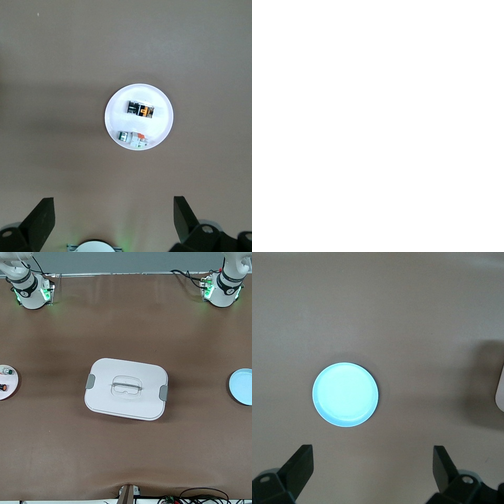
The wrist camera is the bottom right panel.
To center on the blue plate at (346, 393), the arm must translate left.
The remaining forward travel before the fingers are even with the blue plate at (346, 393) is 42.3 cm.
